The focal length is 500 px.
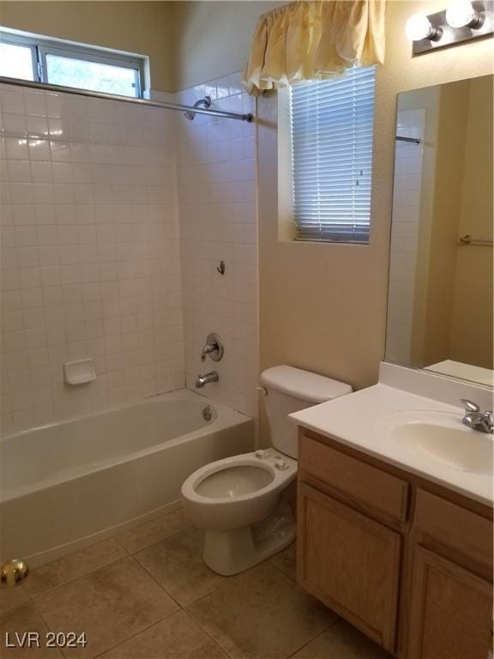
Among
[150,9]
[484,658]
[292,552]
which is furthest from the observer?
[150,9]

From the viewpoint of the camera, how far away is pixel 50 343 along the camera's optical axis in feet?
8.83

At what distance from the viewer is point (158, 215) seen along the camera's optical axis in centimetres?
297

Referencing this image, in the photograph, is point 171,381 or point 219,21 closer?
point 219,21

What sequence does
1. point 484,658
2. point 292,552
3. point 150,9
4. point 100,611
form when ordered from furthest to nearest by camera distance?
point 150,9 → point 292,552 → point 100,611 → point 484,658

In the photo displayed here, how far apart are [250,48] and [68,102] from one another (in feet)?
3.12

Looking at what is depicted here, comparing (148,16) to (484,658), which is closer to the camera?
(484,658)

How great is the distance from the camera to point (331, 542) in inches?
67.5

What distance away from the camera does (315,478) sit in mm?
1731

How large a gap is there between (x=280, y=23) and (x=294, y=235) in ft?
2.92

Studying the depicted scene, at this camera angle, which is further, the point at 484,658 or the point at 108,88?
the point at 108,88

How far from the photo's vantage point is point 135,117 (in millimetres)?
2789

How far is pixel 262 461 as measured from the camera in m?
2.28

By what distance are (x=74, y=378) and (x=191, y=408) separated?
71 cm

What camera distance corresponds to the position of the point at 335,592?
174cm

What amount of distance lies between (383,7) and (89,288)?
191 cm

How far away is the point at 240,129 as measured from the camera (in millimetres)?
2506

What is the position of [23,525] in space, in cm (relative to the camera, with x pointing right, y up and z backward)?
(-95, -84, -215)

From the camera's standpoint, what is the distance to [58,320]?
2701mm

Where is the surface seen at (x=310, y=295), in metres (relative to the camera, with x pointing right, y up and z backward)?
(0.29, 0.15, -2.29)

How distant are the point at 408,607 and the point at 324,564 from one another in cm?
33

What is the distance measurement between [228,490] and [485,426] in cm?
117

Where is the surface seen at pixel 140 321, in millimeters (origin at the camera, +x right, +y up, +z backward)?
(-639, 49, -3012)
